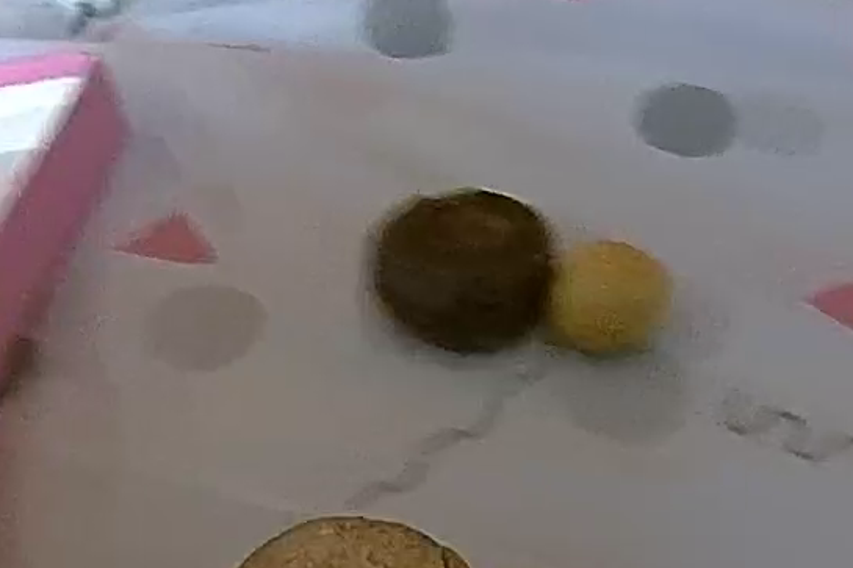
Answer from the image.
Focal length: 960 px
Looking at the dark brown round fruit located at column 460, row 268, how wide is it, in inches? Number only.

1.6

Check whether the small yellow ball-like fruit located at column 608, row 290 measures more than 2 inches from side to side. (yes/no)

No.

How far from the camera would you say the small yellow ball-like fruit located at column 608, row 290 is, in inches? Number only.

8.0

